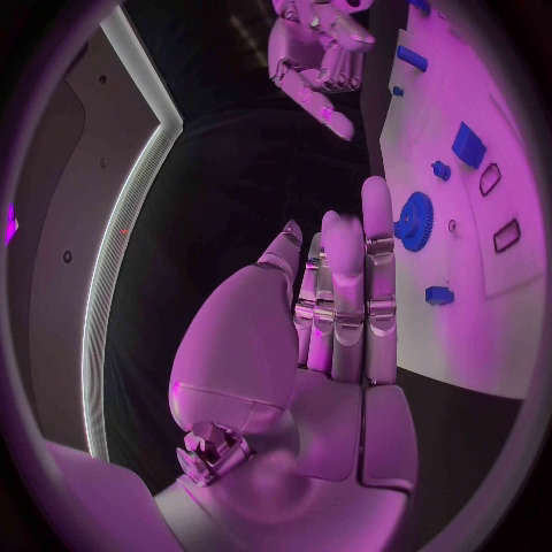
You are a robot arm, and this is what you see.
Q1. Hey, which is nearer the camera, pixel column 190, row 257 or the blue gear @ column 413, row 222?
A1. The blue gear @ column 413, row 222 is in front.

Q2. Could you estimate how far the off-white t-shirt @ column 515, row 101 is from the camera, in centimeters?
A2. No off-white t-shirt in view, so I can't say.

